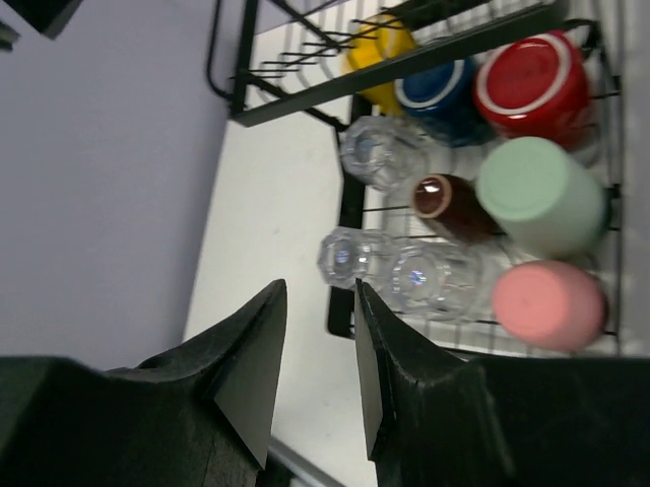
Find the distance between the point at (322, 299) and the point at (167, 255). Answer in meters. Approx. 0.39 meters
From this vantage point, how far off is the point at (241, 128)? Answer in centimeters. Approx. 79 centimeters
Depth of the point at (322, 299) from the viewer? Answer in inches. Approx. 23 inches
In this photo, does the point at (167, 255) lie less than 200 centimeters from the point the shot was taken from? Yep
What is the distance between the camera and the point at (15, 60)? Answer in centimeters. Approx. 59 centimeters
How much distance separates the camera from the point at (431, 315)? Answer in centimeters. Approx. 36 centimeters
